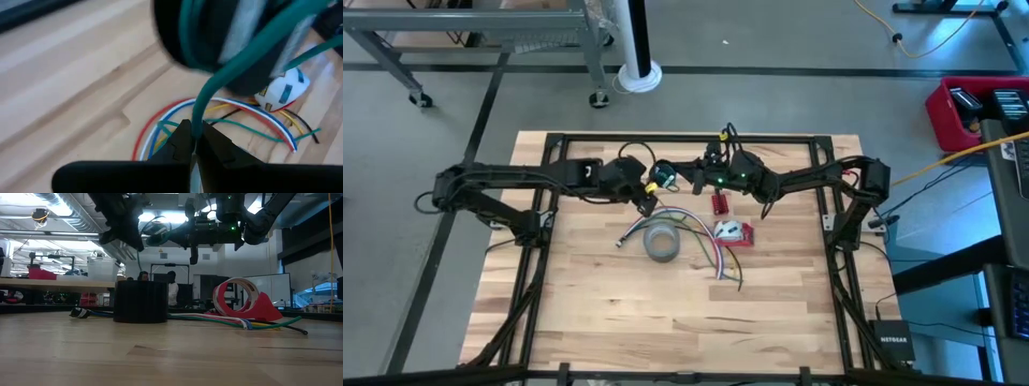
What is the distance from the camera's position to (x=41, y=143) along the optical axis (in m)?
0.23

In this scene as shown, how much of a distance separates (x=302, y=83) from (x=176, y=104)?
0.20 meters

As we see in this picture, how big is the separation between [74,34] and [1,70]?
4.45 inches

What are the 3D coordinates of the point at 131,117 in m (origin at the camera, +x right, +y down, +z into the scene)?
(-0.066, 0.030, 0.274)

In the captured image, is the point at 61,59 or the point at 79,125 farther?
the point at 61,59

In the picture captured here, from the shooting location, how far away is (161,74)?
0.31m

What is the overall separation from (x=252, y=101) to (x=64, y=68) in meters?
0.34

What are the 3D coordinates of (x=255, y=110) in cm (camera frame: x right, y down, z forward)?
(15.2, 2.3, 32.2)

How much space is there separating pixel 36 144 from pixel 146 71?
19.1cm

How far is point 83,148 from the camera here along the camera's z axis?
9.59 inches

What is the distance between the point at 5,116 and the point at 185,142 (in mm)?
280

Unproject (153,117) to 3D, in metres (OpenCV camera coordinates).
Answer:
(-0.033, 0.031, 0.282)

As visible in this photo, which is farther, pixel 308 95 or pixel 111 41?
pixel 308 95

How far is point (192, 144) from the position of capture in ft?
0.26

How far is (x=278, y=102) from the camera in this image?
27.4cm

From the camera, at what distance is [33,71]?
25.7 centimetres

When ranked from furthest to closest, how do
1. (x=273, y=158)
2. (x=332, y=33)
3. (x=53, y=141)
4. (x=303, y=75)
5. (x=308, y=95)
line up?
1. (x=332, y=33)
2. (x=308, y=95)
3. (x=273, y=158)
4. (x=303, y=75)
5. (x=53, y=141)

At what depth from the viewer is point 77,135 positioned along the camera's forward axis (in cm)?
24.7

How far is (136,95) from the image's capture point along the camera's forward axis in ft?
0.94

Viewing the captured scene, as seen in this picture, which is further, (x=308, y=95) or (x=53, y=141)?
(x=308, y=95)

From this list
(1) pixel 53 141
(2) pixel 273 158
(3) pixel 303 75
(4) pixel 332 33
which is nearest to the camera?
(1) pixel 53 141

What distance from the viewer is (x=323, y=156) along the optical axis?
1.141 ft

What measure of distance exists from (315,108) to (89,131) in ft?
1.50
